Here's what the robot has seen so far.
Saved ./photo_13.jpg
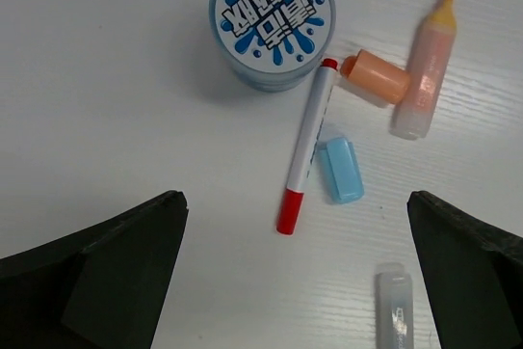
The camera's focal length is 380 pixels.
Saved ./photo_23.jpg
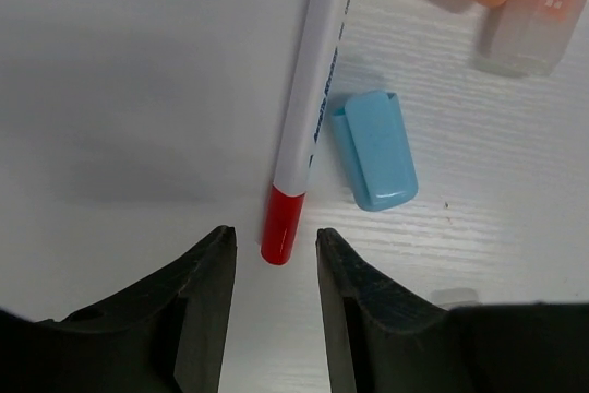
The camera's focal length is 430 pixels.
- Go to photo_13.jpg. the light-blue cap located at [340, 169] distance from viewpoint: 10 inches
